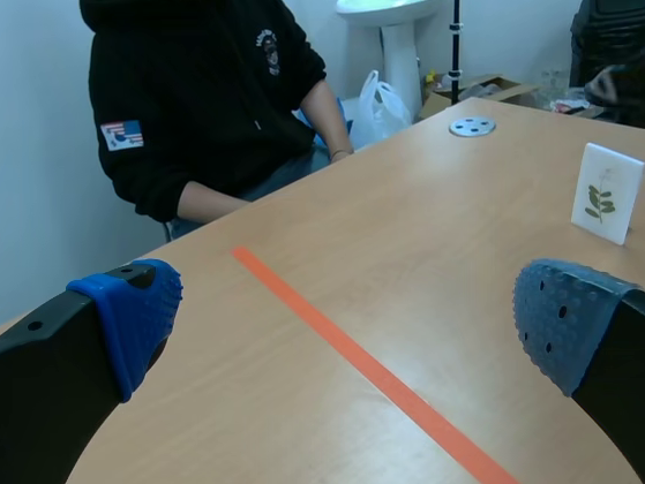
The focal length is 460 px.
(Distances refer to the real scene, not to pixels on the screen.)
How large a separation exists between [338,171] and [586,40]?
6.138 ft

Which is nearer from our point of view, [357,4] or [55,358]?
[55,358]

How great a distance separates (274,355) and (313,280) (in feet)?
0.372

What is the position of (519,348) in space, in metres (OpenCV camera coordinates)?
(0.174, 0.094, 0.400)

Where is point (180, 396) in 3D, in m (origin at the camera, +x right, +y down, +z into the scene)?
(-0.132, 0.145, 0.414)

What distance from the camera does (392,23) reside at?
215.3 cm

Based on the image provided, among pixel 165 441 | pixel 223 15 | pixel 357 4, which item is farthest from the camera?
pixel 357 4

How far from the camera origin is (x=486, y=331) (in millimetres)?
421

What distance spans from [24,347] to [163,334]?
0.040 m

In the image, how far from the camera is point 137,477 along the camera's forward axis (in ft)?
1.159

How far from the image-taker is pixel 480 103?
0.871 m

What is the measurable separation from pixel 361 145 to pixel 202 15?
134.3cm

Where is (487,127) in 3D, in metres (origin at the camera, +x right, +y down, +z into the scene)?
(0.278, -0.194, 0.777)

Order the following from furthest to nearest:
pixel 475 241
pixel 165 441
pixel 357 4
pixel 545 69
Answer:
pixel 545 69 > pixel 357 4 > pixel 475 241 > pixel 165 441

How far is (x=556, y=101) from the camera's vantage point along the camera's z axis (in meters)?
2.144

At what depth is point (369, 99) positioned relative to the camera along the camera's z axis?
2024 millimetres

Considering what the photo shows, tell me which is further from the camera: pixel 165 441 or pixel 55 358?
pixel 165 441

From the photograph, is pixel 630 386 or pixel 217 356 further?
pixel 217 356

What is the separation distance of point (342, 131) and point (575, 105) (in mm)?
1519

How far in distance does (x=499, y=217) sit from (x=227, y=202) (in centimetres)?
50.5

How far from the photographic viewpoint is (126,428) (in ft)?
1.292

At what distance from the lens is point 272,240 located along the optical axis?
0.604m

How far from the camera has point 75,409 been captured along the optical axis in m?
0.079
